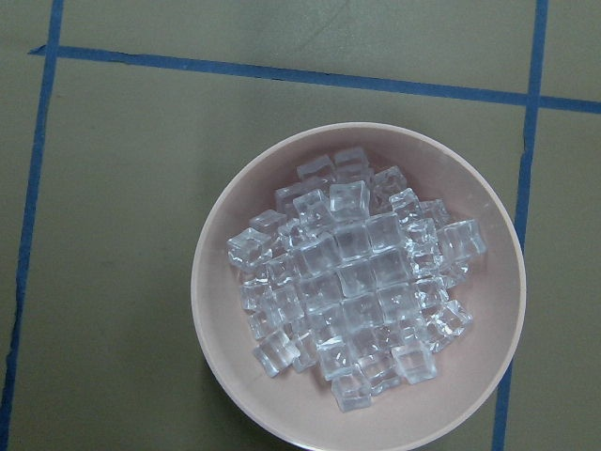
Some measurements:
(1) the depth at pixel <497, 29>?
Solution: It's about 36.0 cm away.
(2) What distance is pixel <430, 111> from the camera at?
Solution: Pixel <430, 111> sits about 36.0 cm away.
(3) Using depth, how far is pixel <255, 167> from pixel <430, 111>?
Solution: About 17.4 cm apart.
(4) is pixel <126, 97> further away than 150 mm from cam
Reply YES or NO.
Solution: YES
